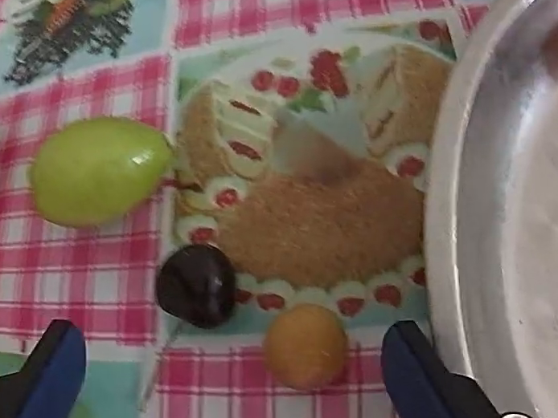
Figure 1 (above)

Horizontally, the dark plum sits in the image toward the left.
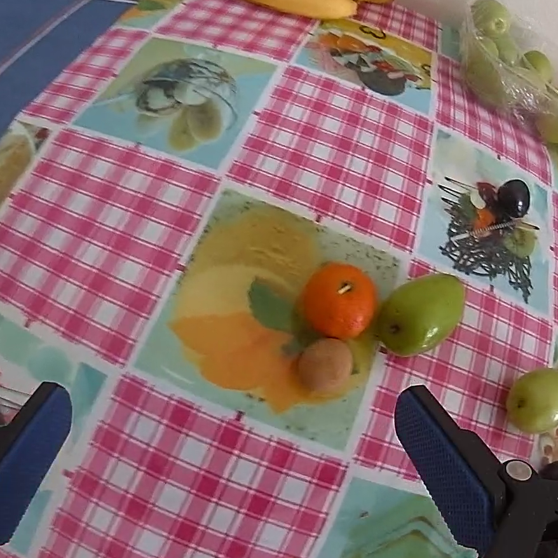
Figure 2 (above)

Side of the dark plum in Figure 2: right.
